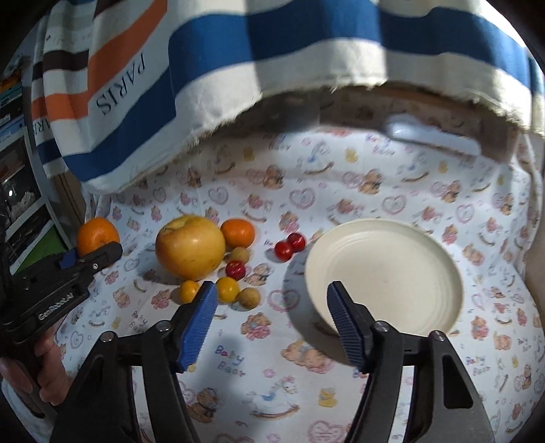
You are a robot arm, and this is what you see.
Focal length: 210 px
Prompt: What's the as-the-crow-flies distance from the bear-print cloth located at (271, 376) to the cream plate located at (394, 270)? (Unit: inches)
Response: 7.1 inches.

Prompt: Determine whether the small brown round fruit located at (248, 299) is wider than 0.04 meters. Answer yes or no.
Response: No.

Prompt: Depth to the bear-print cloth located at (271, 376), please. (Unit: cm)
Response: 15.2 centimeters.

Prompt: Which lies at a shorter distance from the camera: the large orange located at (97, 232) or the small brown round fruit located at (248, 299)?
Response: The large orange.

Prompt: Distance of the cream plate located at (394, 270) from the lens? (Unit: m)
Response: 0.218 meters.

